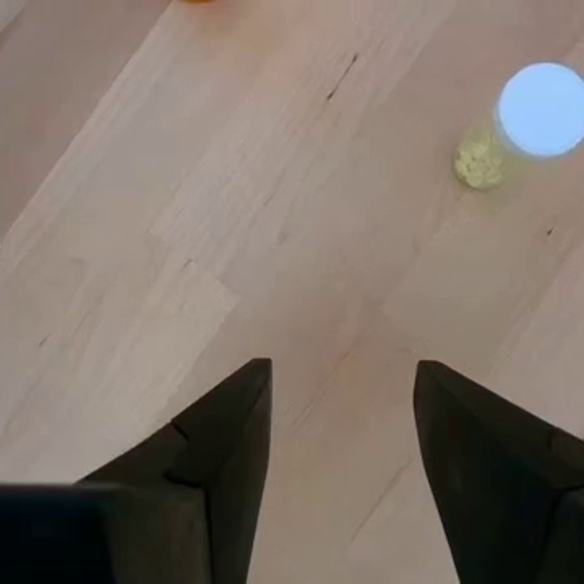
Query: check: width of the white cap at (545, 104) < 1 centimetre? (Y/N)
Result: N
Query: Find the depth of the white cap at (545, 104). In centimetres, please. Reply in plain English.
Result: That's 14.7 centimetres.
